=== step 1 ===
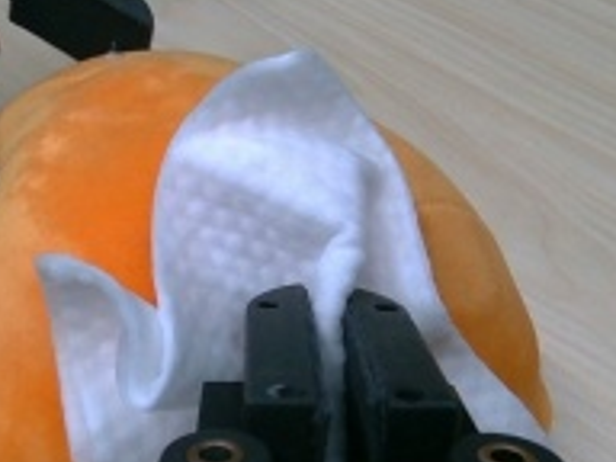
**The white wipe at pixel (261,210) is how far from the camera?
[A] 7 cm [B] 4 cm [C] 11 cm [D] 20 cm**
C

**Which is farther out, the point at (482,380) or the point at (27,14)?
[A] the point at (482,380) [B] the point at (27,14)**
B

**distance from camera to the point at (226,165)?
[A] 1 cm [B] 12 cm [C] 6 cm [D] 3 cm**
B

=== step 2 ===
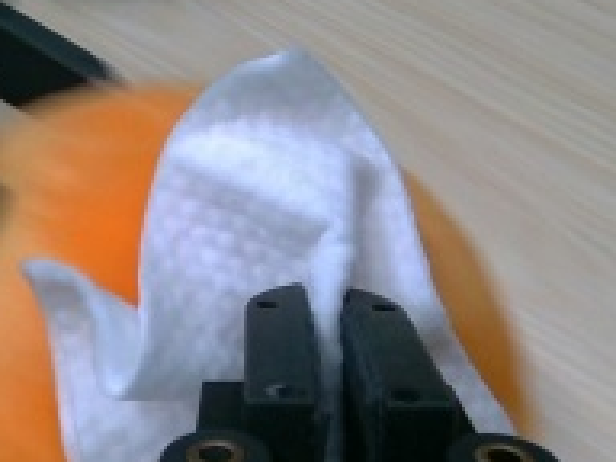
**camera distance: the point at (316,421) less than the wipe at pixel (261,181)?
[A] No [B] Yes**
B

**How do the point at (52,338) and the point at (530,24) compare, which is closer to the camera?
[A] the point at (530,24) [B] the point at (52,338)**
B

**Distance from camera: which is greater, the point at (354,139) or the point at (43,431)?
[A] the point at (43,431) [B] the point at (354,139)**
B

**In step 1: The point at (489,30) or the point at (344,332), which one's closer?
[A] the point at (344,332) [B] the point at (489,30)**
A

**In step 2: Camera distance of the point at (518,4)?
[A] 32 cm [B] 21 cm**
A

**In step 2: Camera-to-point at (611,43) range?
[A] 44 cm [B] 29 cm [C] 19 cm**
B

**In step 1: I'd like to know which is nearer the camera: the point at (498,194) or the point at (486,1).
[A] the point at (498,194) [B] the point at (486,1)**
A

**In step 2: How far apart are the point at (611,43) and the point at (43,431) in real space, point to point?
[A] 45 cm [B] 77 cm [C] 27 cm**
C

